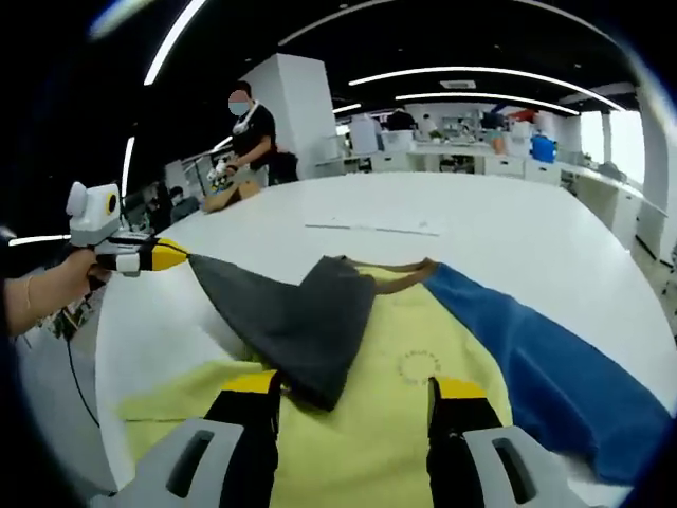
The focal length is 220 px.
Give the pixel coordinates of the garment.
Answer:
[423,423]

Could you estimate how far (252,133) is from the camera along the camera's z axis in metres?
1.17

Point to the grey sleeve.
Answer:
[286, 318]

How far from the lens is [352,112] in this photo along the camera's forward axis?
473.7 cm

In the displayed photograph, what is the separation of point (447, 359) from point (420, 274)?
0.375ft

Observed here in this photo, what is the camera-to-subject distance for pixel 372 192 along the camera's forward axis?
0.62 m

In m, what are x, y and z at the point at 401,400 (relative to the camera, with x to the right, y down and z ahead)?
(0.036, 0.089, 0.134)

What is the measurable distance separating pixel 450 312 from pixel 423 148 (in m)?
2.62

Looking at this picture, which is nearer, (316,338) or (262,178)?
(316,338)

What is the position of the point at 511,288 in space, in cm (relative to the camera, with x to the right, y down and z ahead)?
(17.5, 1.8, 19.8)

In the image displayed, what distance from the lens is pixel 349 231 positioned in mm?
398

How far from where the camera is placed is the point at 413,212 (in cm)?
43.3

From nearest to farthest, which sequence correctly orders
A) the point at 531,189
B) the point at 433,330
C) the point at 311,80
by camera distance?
the point at 433,330
the point at 531,189
the point at 311,80

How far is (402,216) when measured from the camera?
1.373 ft

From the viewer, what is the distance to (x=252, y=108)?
3.581 feet

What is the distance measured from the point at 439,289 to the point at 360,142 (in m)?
2.43

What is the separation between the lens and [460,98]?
3932mm

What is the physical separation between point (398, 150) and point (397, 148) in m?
0.03
